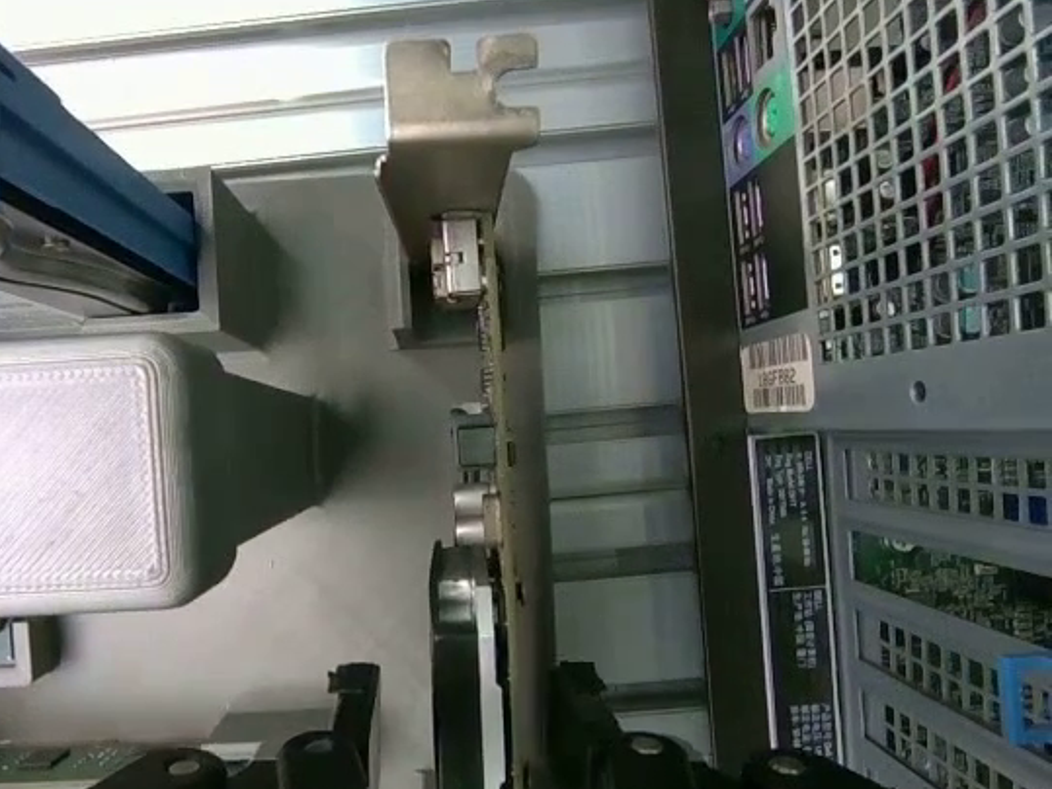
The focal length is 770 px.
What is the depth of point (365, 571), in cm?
22.0
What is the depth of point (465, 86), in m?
0.097
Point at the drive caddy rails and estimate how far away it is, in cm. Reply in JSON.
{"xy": [18, 141], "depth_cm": 10.5}
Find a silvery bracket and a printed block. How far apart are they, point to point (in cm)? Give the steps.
Silvery bracket: at (447, 149), depth: about 10.0 cm
Printed block: at (47, 471), depth: about 7.9 cm
Difference across the image: about 5.9 cm
Depth difference = 10.0 - 7.9 = 2.1 cm
Distance = sqrt(difference across the image^2 + depth difference^2) = sqrt(5.9^2 + 2.1^2) = 6.3 cm
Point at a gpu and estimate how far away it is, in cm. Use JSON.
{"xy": [477, 715], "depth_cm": 13.7}
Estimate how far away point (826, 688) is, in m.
0.205
